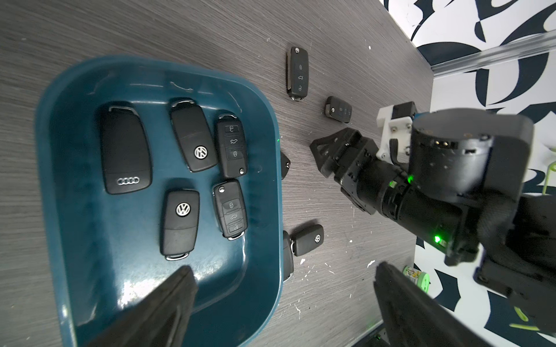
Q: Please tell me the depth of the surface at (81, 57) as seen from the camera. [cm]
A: Estimated at 16.0 cm.
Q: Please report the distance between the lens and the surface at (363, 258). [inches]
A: Around 17.7 in.
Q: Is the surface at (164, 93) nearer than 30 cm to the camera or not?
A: Yep
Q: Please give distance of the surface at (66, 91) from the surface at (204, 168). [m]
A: Roughly 0.110 m.
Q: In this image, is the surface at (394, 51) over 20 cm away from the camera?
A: Yep
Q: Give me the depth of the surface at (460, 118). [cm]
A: 14.1 cm.
